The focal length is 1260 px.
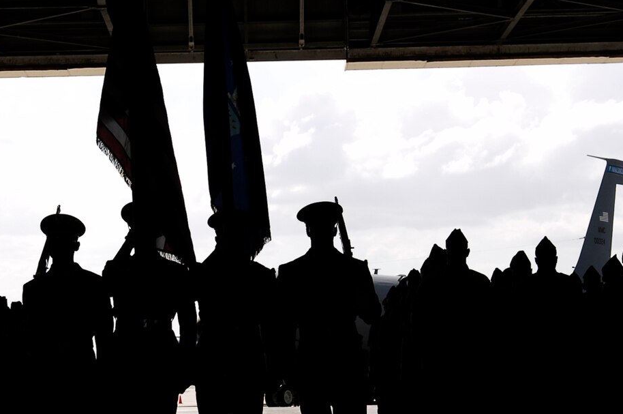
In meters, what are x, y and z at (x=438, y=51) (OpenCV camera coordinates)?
(2.20, -2.70, 22.32)

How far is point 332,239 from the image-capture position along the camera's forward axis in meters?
7.01

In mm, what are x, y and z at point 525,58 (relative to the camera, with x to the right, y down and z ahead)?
(3722, -2594, 22568)

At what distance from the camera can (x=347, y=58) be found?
2190cm

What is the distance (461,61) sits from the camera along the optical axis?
22743 millimetres

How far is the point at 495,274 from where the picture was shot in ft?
35.2

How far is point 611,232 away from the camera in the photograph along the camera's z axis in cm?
3614

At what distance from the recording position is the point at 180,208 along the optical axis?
976 cm

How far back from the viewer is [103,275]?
716 centimetres

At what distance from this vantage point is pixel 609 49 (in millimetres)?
22392

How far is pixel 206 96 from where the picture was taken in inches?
381
